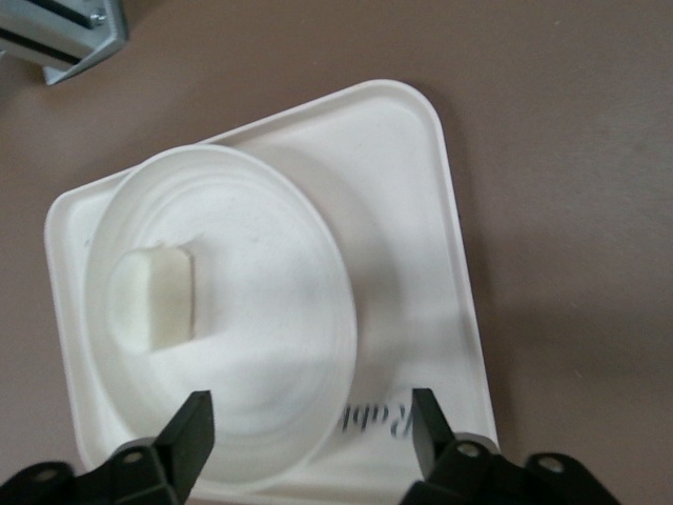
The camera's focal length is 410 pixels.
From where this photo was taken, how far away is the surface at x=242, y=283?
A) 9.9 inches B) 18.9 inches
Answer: A) 9.9 inches
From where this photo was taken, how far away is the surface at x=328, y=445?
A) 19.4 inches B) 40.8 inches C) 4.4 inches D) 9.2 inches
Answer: D) 9.2 inches
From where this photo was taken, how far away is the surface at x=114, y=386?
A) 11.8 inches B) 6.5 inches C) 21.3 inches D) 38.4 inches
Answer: A) 11.8 inches
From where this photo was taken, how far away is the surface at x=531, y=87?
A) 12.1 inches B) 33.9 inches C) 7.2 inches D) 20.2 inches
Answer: C) 7.2 inches
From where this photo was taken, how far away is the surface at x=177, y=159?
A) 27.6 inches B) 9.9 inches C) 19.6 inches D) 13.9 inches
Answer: B) 9.9 inches
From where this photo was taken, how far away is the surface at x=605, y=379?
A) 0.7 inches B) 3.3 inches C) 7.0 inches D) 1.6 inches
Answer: C) 7.0 inches
